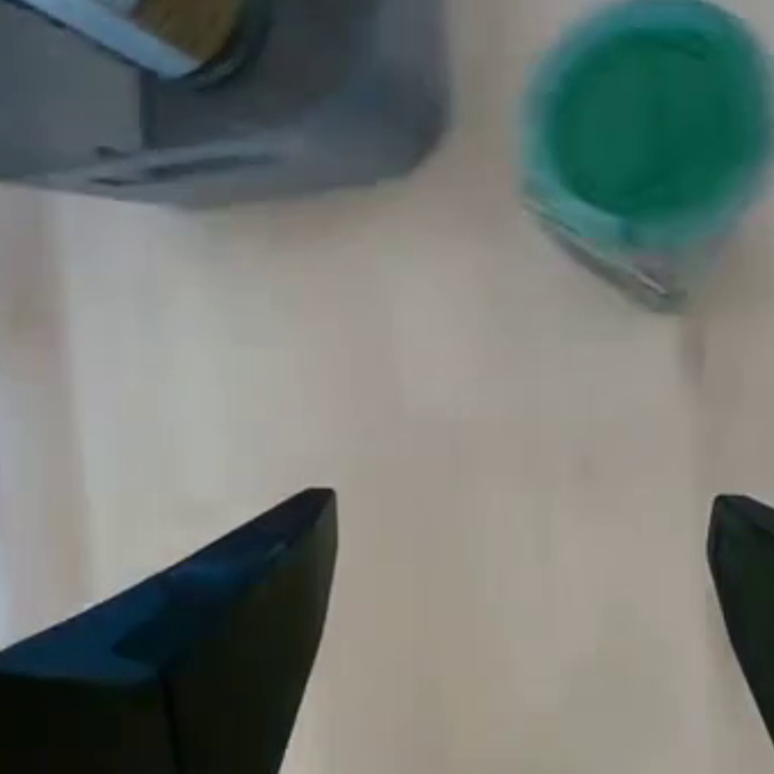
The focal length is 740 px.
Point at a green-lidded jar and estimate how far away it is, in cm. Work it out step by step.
Position in the image: (656, 129)
Endpoints: (546, 58), (749, 205)
Size in the image = sqrt((749 - 546)^2 + (205 - 58)^2) = 251 px
Real size ≈ 4.2 cm
Depth = focal length * real size / size in the image = 740 * 4.2 / 251 = 12.4 cm
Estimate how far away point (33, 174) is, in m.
0.197
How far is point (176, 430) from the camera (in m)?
0.277
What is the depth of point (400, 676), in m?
0.257
